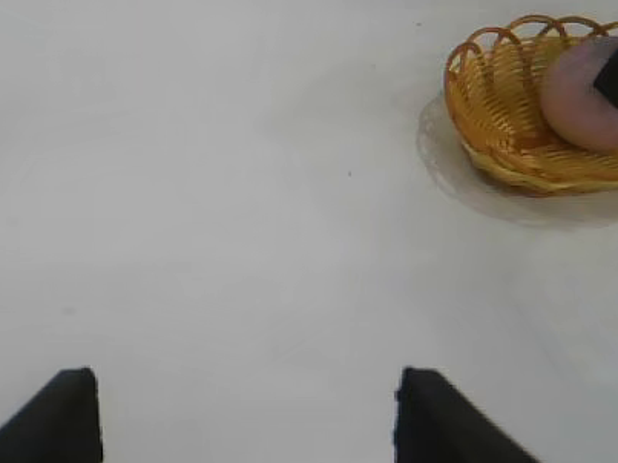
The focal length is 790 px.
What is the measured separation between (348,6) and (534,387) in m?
0.290

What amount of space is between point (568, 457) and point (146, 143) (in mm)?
278

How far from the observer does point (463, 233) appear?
44.1 centimetres

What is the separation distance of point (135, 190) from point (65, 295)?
7.5 cm

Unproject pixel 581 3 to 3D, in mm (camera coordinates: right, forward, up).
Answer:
(187, 568, 157)

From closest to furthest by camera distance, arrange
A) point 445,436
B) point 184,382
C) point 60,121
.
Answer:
point 445,436 < point 184,382 < point 60,121

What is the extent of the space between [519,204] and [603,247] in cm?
4.9

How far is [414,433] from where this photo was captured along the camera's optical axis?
0.369ft

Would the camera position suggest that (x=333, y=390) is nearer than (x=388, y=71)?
Yes

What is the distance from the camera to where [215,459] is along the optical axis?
0.351 meters

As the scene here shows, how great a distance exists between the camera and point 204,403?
1.199 ft

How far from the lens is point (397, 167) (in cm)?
46.5

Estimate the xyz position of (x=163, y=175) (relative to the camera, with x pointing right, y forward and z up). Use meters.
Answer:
(-0.083, 0.446, 0.032)

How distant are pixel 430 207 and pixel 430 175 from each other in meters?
0.024

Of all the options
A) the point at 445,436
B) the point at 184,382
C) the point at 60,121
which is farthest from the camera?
the point at 60,121

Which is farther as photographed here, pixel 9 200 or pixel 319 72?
pixel 319 72

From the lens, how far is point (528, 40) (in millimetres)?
485

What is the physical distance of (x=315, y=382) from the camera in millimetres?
378

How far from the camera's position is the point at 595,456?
1.220ft

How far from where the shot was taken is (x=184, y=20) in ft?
1.731

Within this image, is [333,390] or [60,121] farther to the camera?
[60,121]

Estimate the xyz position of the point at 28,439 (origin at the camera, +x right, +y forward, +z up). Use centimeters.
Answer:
(-3.4, 9.3, -2.5)

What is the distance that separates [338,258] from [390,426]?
3.78 inches
